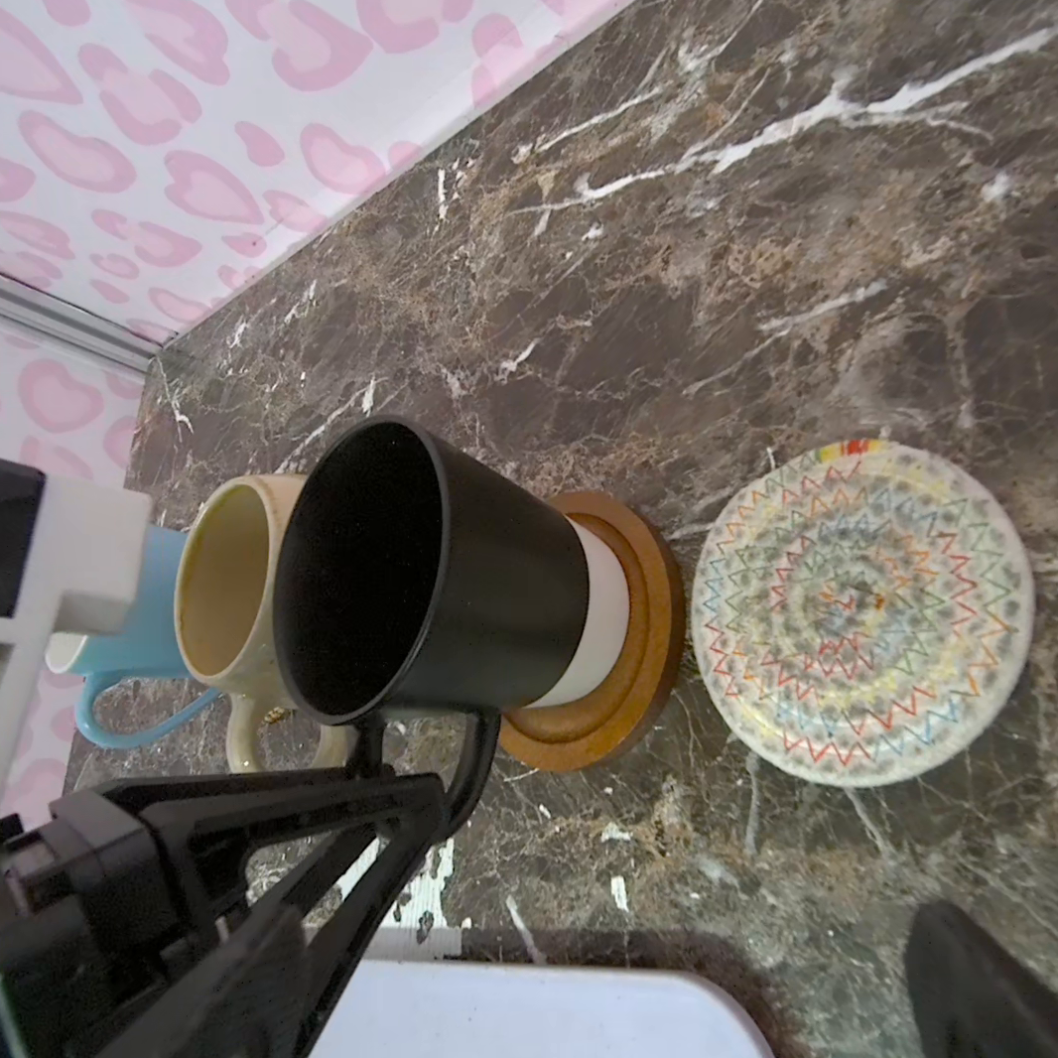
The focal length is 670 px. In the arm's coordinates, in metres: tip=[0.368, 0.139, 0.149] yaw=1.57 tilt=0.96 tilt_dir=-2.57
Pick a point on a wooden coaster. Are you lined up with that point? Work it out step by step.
Wooden coaster: pixel (634, 686)
Where the gripper would land if it went straight down: (879, 850)
Gap right in the image ≈ -0.078 m
Gap up in the image ≈ 0.050 m
Image right, in the arm's axes = (cos(yaw), sin(yaw)) = (cos(1.57), sin(1.57)) = (0.001, 1.000)
Image up, in the arm's axes = (-sin(yaw), cos(yaw)) = (-1.000, 0.001)
Move = gap right × image right + gap up × image up = -0.078 × (0.001, 1.000) + 0.050 × (-1.000, 0.001) = (-0.050, -0.078) m
Goal = tip + move = (0.368, 0.139) + (-0.050, -0.078) = (0.318, 0.061) m
Distance to move = √((-0.050)² + (-0.078)²) = 0.093 m
Lined up (within 0.02 m)? 0.093 ≥ 0.02, so no
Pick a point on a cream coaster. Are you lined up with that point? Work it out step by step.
Cream coaster: pixel (860, 624)
Where the gripper would land if it went straight down: (879, 850)
Gap right in the image ≈ 0.004 m
Gap up in the image ≈ 0.063 m
Image right, in the arm's axes = (cos(yaw), sin(yaw)) = (cos(1.57), sin(1.57)) = (0.001, 1.000)
Image up, in the arm's axes = (-sin(yaw), cos(yaw)) = (-1.000, 0.001)
Move = gap right × image right + gap up × image up = 0.004 × (0.001, 1.000) + 0.063 × (-1.000, 0.001) = (-0.063, 0.004) m
Goal = tip + move = (0.368, 0.139) + (-0.063, 0.004) = (0.305, 0.143) m
Distance to move = √((-0.063)² + 0.004²) = 0.063 m
Lined up (within 0.02 m)? 0.063 ≥ 0.02, so no
